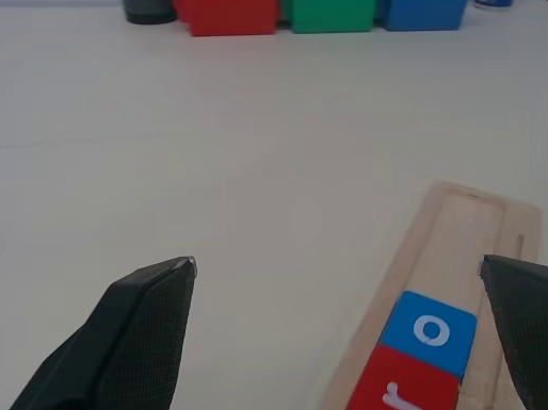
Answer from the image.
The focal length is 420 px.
Question: For this photo, is the wooden tray seen at (x=462, y=224) or the blue block seen at (x=429, y=330) closer to the camera?
Answer: blue block

Question: Exceeds 1.9 centimeters in width: the blue block seen at (x=429, y=330)?
Answer: yep

